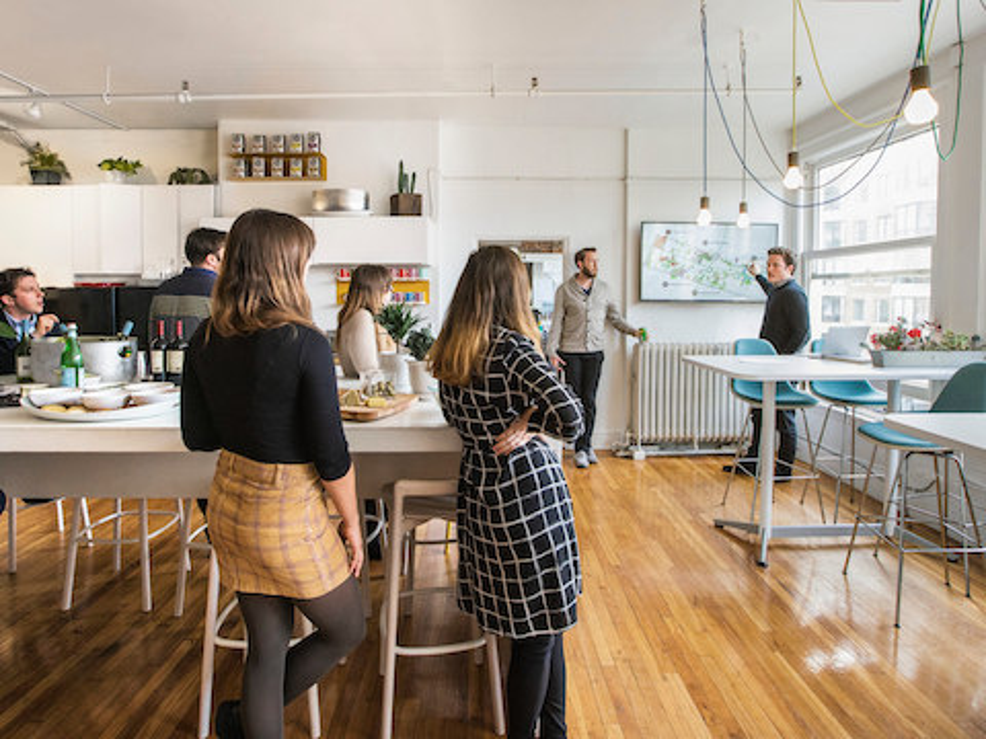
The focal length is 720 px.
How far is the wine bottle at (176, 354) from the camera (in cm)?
241.2
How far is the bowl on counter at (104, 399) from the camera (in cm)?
192.1
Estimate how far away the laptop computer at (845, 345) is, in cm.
398.6
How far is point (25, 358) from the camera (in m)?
2.356
